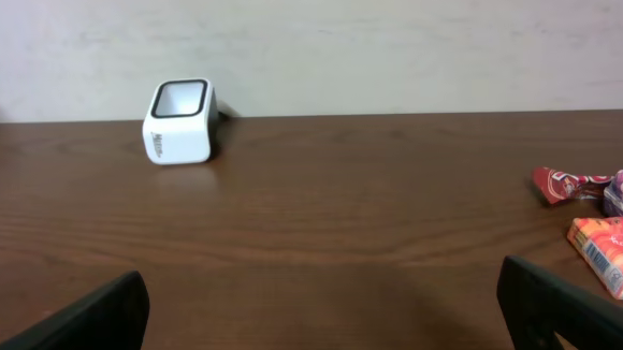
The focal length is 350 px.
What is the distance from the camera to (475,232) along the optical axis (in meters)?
0.349

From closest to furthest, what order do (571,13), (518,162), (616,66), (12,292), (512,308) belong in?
(512,308), (12,292), (518,162), (571,13), (616,66)

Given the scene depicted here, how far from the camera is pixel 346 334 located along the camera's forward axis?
0.866ft

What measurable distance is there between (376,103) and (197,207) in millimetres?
350

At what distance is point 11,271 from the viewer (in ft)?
1.097

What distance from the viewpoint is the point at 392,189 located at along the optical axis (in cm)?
41.7

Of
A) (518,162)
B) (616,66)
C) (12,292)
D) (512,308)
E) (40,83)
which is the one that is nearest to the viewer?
(512,308)

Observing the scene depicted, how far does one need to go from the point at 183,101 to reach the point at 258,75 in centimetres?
14.3

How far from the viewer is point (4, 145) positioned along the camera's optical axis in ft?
1.883

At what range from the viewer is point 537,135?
1.697 ft

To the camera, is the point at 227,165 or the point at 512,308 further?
the point at 227,165

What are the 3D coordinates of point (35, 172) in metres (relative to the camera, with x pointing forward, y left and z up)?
(0.493, 0.391, 0.004)

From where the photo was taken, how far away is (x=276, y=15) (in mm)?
531

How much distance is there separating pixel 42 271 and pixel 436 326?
0.359 metres

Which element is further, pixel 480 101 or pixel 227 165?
pixel 480 101

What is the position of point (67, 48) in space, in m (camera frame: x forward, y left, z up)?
(0.576, 0.409, 0.211)

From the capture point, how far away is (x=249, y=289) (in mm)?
304

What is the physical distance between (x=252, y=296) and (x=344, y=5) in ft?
1.419

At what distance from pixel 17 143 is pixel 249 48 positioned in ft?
1.380

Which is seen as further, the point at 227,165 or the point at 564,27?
the point at 564,27

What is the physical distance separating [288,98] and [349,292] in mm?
389

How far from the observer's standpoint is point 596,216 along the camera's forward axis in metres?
0.357

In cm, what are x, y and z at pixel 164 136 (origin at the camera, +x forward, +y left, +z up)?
(46.3, 19.5, 5.1)
